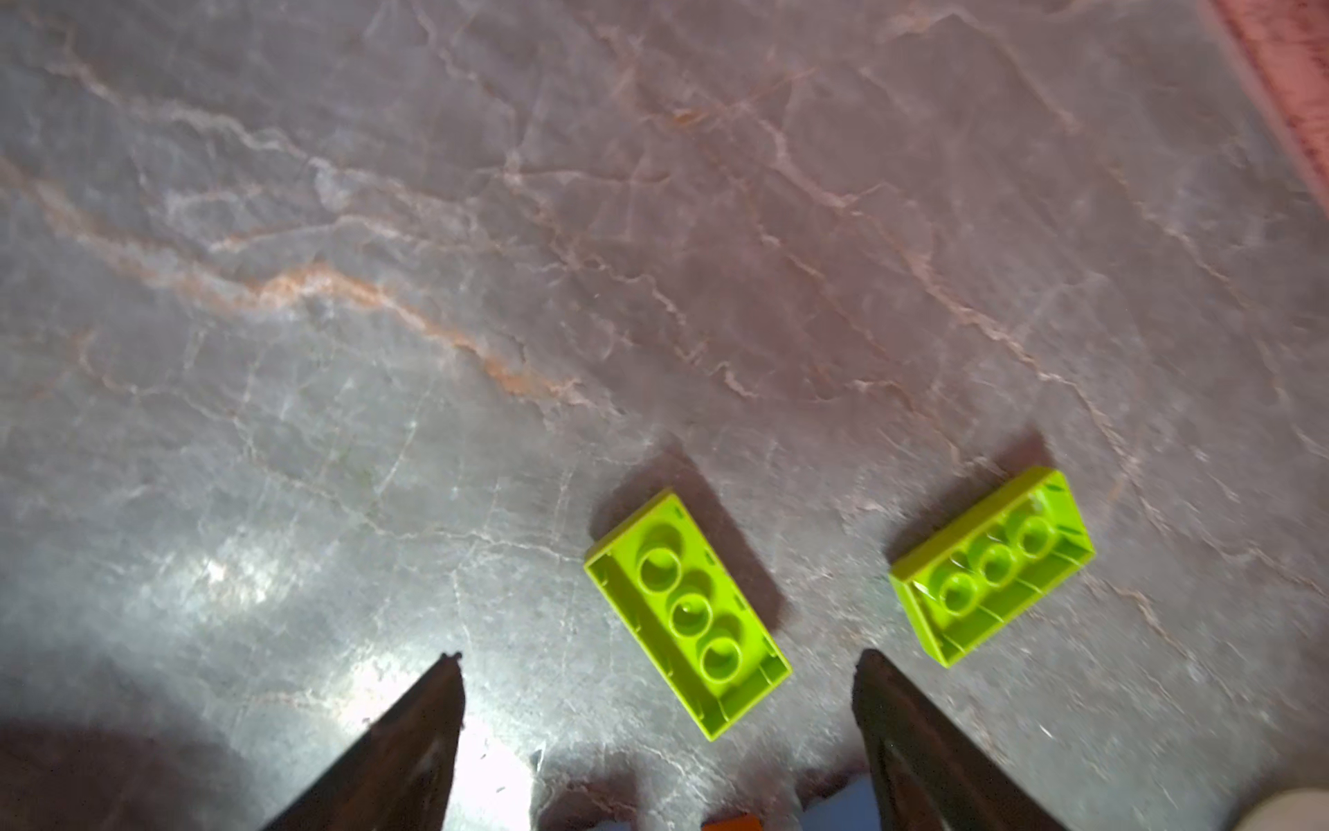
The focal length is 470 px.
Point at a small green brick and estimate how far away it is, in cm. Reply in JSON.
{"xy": [1004, 555], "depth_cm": 15.5}
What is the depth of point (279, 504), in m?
0.128
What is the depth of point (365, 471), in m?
0.131
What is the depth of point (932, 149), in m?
0.153
